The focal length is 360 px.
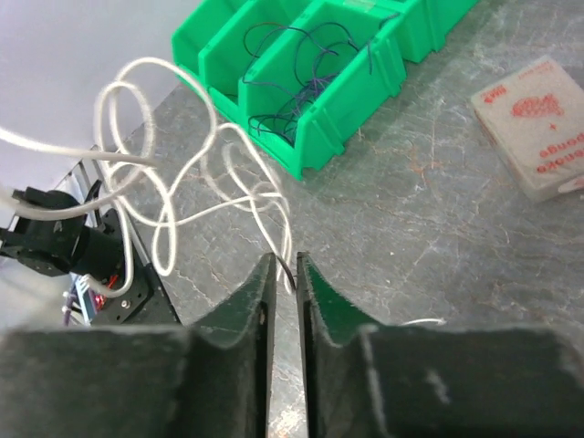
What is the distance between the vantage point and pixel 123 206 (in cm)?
55.8

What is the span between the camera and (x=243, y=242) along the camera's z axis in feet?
1.355

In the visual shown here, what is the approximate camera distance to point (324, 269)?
0.349 meters

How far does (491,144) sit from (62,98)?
2.207 ft

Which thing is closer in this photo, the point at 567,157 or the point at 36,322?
the point at 567,157

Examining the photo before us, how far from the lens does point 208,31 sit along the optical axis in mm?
574

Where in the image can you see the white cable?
[164, 212]

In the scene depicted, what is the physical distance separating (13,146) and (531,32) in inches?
30.75

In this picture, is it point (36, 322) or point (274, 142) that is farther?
point (36, 322)

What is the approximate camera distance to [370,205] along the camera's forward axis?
0.354 metres

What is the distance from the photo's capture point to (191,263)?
1.439 ft

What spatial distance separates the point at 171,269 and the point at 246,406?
0.414 metres

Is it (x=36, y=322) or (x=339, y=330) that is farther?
(x=36, y=322)

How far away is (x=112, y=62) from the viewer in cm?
63.3

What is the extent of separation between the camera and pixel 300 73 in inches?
16.99

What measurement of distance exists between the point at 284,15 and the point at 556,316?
1.548 feet

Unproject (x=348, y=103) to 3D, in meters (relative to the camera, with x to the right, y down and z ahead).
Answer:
(0.058, -0.117, 0.360)

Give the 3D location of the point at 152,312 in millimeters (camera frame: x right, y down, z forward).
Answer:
(-168, 113, 433)
